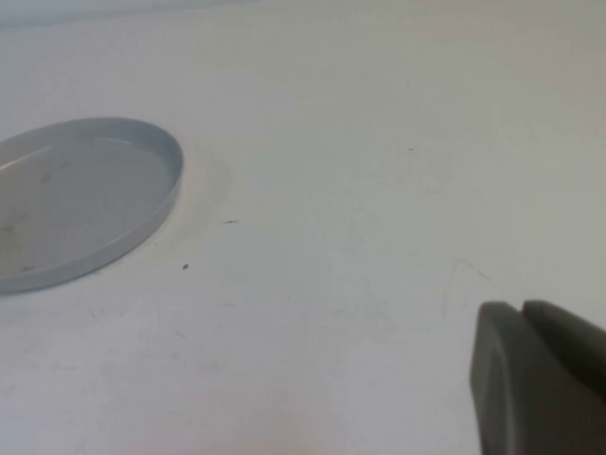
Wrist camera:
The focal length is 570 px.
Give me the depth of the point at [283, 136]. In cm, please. 44.7
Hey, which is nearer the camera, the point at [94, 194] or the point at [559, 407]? point at [559, 407]
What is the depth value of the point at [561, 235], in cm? 33.5
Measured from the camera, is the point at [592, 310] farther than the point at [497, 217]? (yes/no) no
